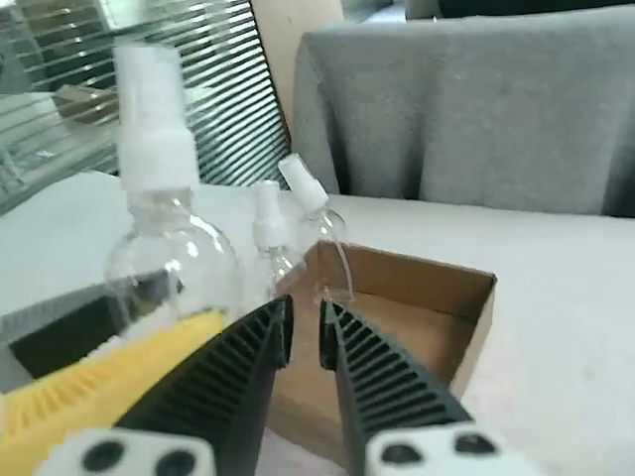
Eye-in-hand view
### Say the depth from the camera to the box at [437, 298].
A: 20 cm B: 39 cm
B

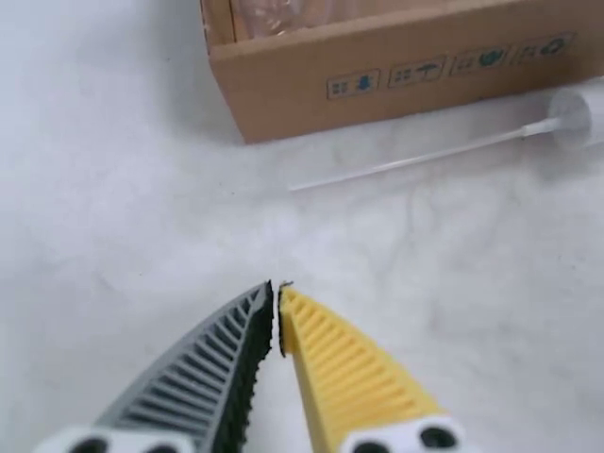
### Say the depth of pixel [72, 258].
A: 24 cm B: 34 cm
A

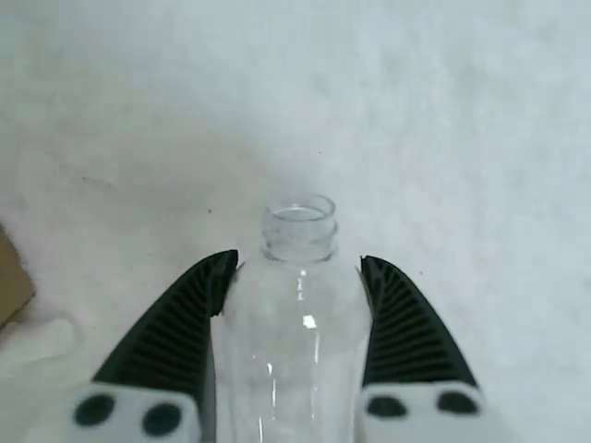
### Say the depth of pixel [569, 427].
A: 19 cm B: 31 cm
A

